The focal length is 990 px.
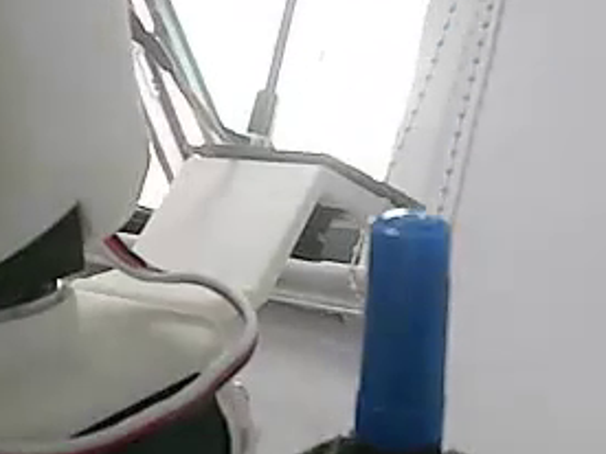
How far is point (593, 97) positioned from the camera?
1.727ft

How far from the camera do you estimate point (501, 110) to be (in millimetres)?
573

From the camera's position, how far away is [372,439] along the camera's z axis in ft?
0.395

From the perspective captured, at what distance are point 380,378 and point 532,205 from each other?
0.429 metres

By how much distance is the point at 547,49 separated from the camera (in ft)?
1.846

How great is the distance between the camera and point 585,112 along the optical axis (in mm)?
527

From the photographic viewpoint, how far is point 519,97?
0.566 m

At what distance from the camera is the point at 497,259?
53.8 cm

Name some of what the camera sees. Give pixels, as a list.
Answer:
- blue-capped pen (400, 323)

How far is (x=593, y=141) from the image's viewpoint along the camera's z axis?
1.694ft

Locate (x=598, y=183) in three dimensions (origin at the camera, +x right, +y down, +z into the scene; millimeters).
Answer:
(153, -23, 504)

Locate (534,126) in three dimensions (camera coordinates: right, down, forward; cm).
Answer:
(13.0, -5.7, 55.0)

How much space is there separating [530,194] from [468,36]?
130 millimetres
